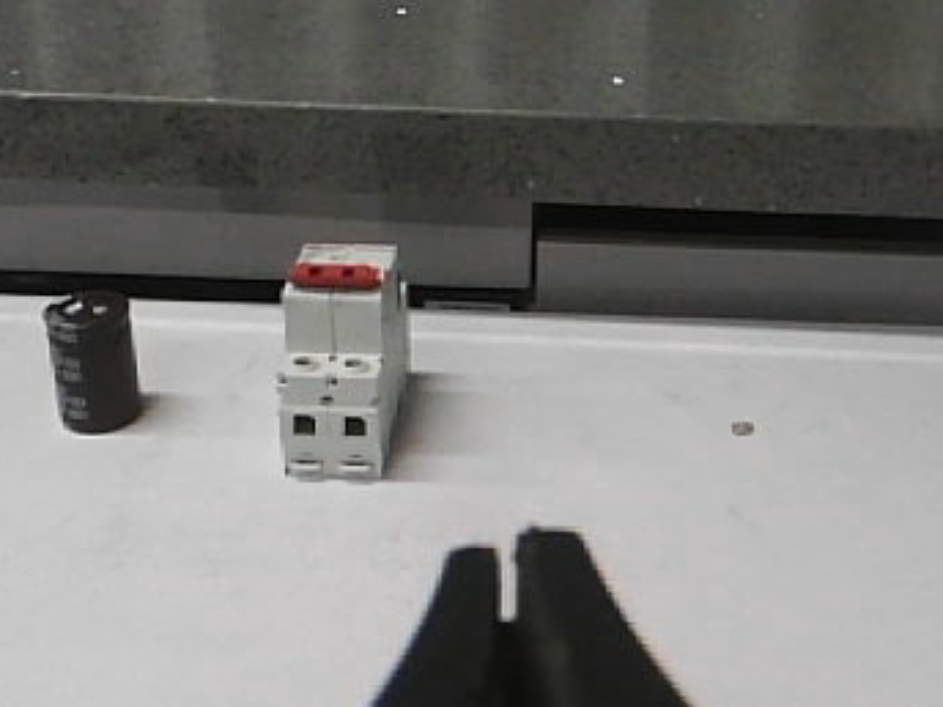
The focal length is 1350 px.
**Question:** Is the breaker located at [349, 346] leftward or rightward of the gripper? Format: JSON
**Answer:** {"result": "left"}

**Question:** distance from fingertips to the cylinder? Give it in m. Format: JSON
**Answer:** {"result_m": 0.405}

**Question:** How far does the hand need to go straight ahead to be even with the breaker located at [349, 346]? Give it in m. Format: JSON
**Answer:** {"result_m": 0.334}

